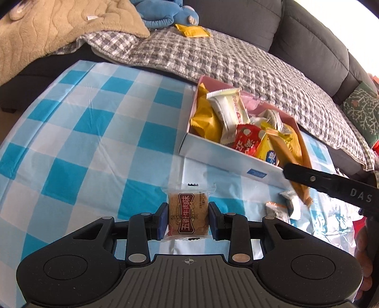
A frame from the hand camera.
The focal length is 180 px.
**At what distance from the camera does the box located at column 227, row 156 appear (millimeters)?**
247 millimeters

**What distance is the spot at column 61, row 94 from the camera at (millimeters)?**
257 millimeters

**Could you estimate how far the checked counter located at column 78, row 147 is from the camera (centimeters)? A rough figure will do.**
22 centimeters

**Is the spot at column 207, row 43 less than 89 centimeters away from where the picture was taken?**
yes

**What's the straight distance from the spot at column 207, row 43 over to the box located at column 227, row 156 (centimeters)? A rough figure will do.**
42 centimeters

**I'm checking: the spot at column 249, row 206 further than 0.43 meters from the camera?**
no

